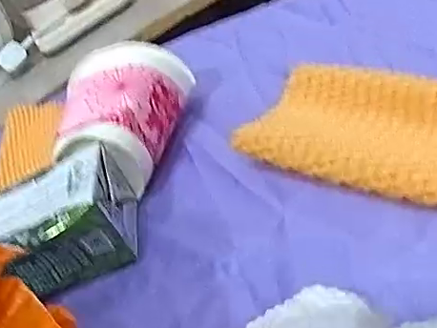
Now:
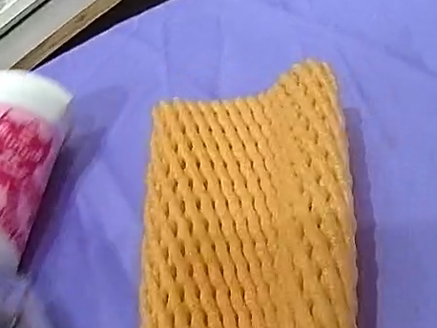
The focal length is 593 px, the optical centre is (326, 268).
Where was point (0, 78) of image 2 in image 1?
[126, 50]
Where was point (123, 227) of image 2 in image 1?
[226, 152]
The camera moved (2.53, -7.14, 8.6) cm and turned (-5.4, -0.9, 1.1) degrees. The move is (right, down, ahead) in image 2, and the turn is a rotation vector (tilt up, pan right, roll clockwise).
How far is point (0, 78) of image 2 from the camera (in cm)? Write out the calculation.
Match in image 1: (126, 50)
Lens distortion: too large to triangulate
Depth by eye ≈ 21.6 cm
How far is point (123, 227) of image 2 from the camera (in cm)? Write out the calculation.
Match in image 1: (226, 152)
Lens distortion: too large to triangulate
Depth by eye ≈ 20.5 cm
